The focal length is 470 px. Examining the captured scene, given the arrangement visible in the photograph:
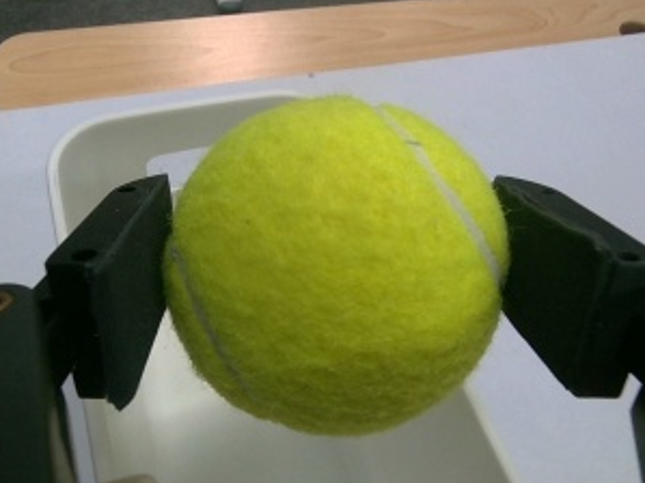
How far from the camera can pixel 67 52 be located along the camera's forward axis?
32.7 centimetres

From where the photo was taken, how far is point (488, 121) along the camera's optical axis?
32.9 cm

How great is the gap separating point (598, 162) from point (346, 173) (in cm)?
31.2

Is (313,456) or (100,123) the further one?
(313,456)

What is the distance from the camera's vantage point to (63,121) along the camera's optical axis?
0.272 meters

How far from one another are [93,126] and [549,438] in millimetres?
234

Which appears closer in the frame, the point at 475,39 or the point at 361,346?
the point at 361,346

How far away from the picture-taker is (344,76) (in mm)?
329

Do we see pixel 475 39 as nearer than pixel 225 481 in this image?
No

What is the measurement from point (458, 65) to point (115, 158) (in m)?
0.278

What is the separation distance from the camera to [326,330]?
75mm

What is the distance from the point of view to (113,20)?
138.0 centimetres

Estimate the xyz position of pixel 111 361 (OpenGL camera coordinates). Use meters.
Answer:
(-0.035, -0.020, -0.076)

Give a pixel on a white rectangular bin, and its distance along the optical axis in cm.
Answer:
[102, 141], 15.9 cm

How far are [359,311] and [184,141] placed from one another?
0.126 meters

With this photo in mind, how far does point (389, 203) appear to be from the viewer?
7.5 cm

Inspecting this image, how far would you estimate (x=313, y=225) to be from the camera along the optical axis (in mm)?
74

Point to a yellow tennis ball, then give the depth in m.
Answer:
[337, 259], 0.074 m

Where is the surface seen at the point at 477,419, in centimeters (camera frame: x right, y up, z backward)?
(4.0, -4.6, -12.2)
